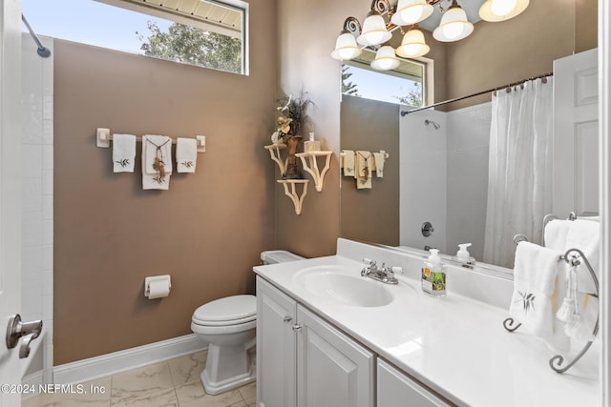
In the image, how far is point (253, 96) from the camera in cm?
261

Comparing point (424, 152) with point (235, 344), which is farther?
point (235, 344)

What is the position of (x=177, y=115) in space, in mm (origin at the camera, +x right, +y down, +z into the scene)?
(-940, -643, 2305)

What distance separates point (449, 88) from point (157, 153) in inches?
72.3

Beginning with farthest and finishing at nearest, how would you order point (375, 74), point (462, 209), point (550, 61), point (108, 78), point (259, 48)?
point (259, 48), point (108, 78), point (375, 74), point (462, 209), point (550, 61)

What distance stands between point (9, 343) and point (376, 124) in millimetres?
1706

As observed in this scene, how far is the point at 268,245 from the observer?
2713 millimetres

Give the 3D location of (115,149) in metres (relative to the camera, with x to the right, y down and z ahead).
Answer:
(-1.24, -0.36, 2.06)

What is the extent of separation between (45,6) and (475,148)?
2691 mm

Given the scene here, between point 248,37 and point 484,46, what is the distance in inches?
77.4

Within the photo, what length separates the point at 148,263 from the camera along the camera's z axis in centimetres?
224

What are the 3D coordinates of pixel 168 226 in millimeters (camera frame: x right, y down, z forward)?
(-999, 167, 2297)

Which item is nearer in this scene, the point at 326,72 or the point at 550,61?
the point at 550,61

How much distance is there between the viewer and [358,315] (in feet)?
3.46

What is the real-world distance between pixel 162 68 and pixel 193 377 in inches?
84.8

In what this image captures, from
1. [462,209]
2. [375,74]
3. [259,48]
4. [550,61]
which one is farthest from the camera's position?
[259,48]

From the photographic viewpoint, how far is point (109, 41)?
2141 millimetres

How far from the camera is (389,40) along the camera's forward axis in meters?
1.66

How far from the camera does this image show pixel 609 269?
488 millimetres

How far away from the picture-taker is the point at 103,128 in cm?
207

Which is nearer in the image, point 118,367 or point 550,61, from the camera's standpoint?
point 550,61

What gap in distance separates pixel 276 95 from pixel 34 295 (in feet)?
7.17

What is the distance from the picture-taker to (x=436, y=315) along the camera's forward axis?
3.46 ft
